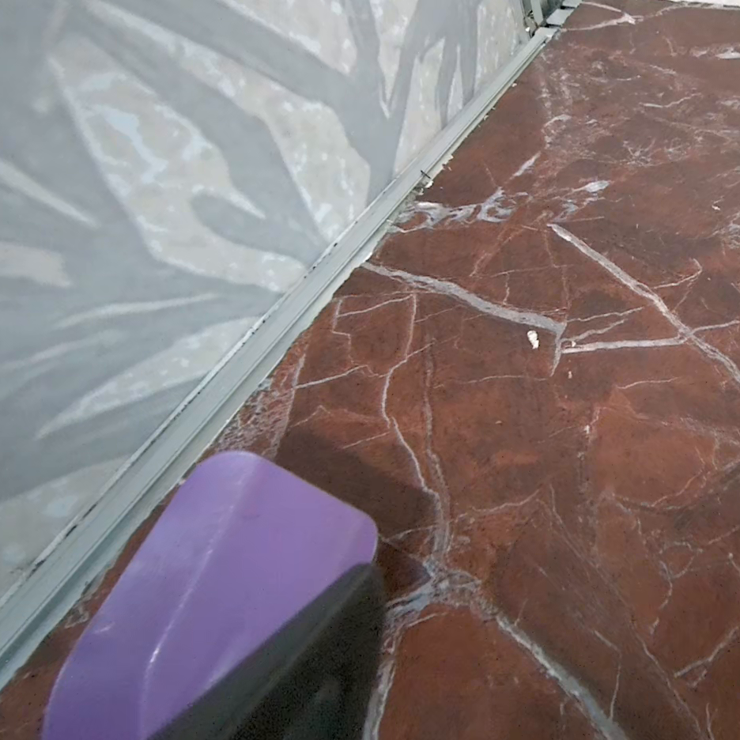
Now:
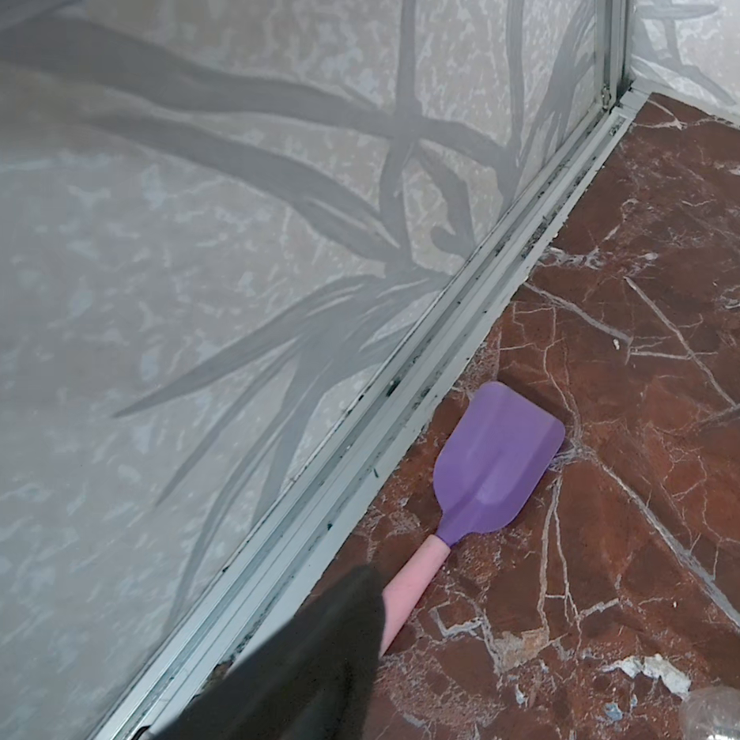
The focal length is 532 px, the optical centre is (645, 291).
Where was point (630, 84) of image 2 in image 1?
[561, 2]
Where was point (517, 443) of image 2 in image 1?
[260, 596]
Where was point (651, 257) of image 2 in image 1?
[597, 187]
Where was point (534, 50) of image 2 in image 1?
out of view
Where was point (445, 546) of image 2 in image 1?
out of view
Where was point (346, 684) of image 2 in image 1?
on the gripper
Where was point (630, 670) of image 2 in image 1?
out of view
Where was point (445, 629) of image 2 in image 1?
out of view
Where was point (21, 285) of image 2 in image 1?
out of view
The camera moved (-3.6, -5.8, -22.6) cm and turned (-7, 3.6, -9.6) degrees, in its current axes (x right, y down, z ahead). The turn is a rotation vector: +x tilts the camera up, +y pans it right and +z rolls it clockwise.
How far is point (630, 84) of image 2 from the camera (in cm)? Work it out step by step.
Same point in image 1: (561, 2)
Lens distortion: small, but non-square pixels can throw off triangulation
Depth by eye ≈ 64.0 cm
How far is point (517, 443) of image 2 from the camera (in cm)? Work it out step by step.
Same point in image 1: (260, 596)
Lens distortion: small, but non-square pixels can throw off triangulation
Depth by eye ≈ 37.2 cm
